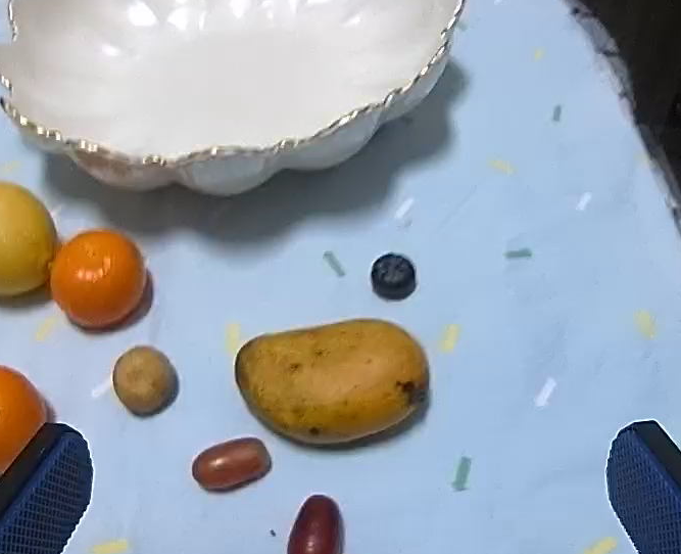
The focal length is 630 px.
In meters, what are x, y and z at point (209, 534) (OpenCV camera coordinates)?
(-0.051, 0.100, 0.228)

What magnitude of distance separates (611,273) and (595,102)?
0.13 meters

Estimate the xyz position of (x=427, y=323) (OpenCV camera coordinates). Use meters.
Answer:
(0.039, 0.021, 0.281)

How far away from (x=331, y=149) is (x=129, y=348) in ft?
0.43

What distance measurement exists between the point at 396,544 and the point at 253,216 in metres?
0.18

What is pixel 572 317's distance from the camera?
0.912 ft

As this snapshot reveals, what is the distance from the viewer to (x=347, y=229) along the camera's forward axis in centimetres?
31.4

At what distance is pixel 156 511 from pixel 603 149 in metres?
0.30

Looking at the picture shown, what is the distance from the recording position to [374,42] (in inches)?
15.26

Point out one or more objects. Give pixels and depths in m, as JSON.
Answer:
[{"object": "blueberry", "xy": [394, 277], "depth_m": 0.284}, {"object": "mango", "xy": [334, 380], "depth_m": 0.232}, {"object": "white scalloped bowl", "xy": [227, 49], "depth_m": 0.400}]

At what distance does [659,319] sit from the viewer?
273mm

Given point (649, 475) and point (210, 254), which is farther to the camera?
point (210, 254)

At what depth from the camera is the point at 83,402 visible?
26.0 centimetres

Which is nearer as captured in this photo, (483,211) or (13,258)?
(13,258)

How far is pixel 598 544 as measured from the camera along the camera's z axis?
0.22 metres

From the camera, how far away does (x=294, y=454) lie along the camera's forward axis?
24.7 centimetres

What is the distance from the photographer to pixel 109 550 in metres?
0.22

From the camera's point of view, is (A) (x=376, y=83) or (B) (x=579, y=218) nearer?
(B) (x=579, y=218)
